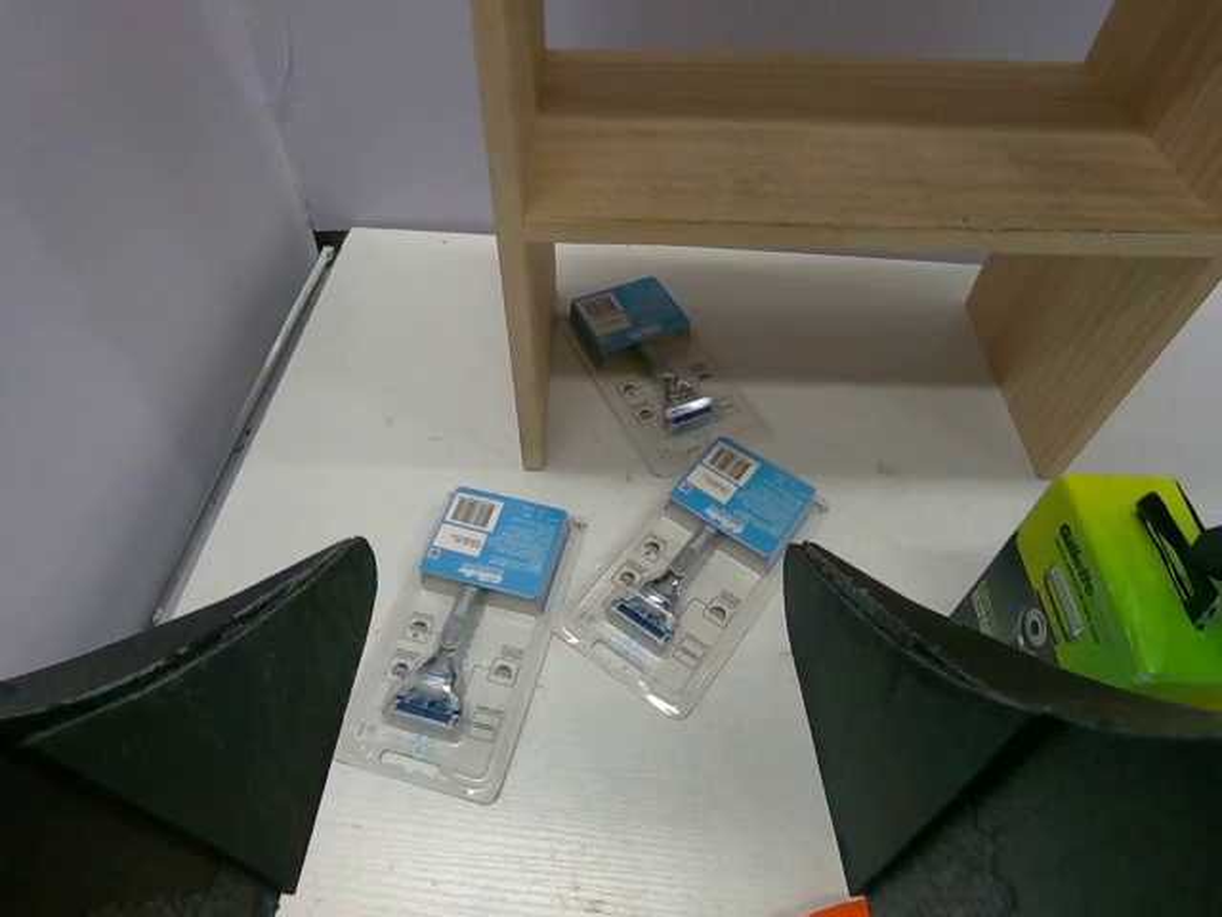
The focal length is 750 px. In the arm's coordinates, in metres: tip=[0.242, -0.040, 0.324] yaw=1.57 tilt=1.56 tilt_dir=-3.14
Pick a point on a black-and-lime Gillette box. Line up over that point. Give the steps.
Black-and-lime Gillette box: pixel (1100, 587)
Where the gripper would land: (587, 871)
Gap right in the picture ~ 0.205 m
Gap up in the picture ~ 0.073 m
Picture right, in the arm's axes = (cos(yaw), sin(yaw)) = (cos(1.57), sin(1.57)) = (0.001, 1.000)
Picture up, in the arm's axes = (-sin(yaw), cos(yaw)) = (-1.000, 0.001)
Move = gap right * picture right + gap up * picture up = 0.205 * (0.001, 1.000) + 0.073 * (-1.000, 0.001) = (-0.073, 0.205) m
New position = tip + move = (0.242, -0.040) + (-0.073, 0.205) = (0.169, 0.165) m
Length of the move = sqrt((-0.073)**2 + 0.205**2) = 0.218 m
Lined up before the move (within 0.02 m)? 0.218 >= 0.02, so no
